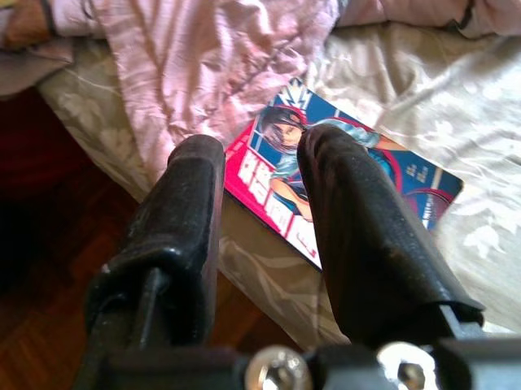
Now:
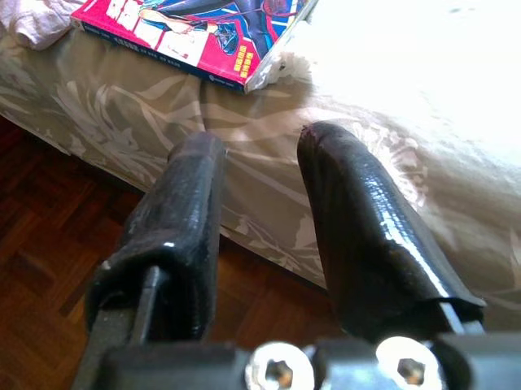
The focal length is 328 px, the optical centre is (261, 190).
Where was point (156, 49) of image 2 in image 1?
[286, 236]
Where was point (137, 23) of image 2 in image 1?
[268, 196]
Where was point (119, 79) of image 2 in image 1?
[241, 238]
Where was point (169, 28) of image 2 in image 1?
[299, 212]
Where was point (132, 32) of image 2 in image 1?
[263, 207]
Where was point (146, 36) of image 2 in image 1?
[276, 216]
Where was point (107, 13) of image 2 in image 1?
[239, 175]
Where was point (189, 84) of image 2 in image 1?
[311, 278]
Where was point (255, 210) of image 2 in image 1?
hidden
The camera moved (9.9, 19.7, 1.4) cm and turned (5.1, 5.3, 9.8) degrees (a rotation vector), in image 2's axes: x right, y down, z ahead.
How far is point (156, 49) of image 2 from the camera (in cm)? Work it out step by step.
In image 1: (286, 236)
Lens distortion: small
Corrected for the turn = (286, 236) rotated by (-5.1, -5.3, -9.8) degrees = (266, 263)
Shift in y = 263 - 49 = 214 px
Pixels from centre = 263 - 190 = 73 px
Depth = (focal length * move down - pixels from centre * move ahead) / shift = (328 * 19.7 - 73 * 1.4) / 214 = (6461.6 - 102.2) / 214 = 6359.4 / 214 = 29.7 cm
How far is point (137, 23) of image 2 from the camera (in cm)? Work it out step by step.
In image 1: (268, 196)
Lens distortion: small
Corrected for the turn = (268, 196) rotated by (-5.1, -5.3, -9.8) degrees = (241, 227)
Shift in y = 227 - 23 = 204 px
Pixels from centre = 227 - 190 = 37 px
Depth = (focal length * move down - pixels from centre * move ahead) / shift = (328 * 19.7 - 37 * 1.4) / 204 = (6461.6 - 51.8) / 204 = 6409.8 / 204 = 31.4 cm
